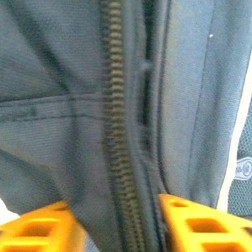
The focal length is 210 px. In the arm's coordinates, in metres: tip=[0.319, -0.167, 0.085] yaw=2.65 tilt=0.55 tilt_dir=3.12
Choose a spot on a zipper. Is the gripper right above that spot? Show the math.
Zipper: at (114, 135)
Spot straight below the gripper: (118, 205)
Gap right in the picture ≈ -0.011 m
Gap up in the picture ≈ 0.037 m
Picture right, in the arm's axes = (cos(yaw), sin(yaw)) = (cos(2.65), sin(2.65)) = (-0.882, 0.472)
Picture up, in the arm's axes = (-sin(yaw), cos(yaw)) = (-0.472, -0.882)
Move = gap right × picture right + gap up × picture up = -0.011 × (-0.882, 0.472) + 0.037 × (-0.472, -0.882) = (-0.008, -0.038) m
Target = tip + move = (0.319, -0.167) + (-0.008, -0.038) = (0.311, -0.205) m
Length of the move = √((-0.008)² + (-0.038)²) = 0.039 m
Lined up (within 0.02 m)? 0.039 ≥ 0.02, so no
